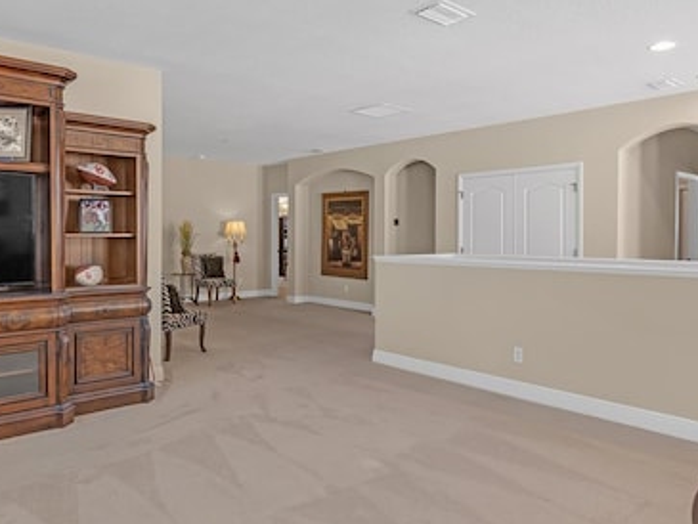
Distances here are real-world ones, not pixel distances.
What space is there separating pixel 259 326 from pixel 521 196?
3790 mm

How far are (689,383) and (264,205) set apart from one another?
8735 millimetres

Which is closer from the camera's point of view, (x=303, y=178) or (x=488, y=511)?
(x=488, y=511)

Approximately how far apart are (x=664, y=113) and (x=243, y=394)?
191 inches

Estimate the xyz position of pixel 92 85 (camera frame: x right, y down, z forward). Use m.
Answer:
(-1.99, -1.37, 4.38)

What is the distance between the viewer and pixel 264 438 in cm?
354

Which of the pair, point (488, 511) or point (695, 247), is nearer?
point (488, 511)

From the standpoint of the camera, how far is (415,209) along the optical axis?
8895 millimetres

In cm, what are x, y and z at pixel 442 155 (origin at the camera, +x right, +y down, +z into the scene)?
(127, -145, 781)

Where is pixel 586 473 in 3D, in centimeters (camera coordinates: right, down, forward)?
(125, 112, 310)

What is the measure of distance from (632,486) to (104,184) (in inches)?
158

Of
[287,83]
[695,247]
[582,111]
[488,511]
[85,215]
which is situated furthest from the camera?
[695,247]

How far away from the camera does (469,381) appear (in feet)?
16.0

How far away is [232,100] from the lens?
19.1 ft

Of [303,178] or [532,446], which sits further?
[303,178]

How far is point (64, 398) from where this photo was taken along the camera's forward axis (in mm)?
3786

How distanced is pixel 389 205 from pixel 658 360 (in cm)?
536

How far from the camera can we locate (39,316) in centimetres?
363

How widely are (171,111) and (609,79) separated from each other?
4.46 meters

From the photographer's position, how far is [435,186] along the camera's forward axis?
8681 millimetres

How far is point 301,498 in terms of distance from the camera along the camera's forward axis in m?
2.77

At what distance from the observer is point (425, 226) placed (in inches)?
346

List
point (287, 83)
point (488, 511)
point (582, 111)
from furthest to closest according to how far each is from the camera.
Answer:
point (582, 111), point (287, 83), point (488, 511)
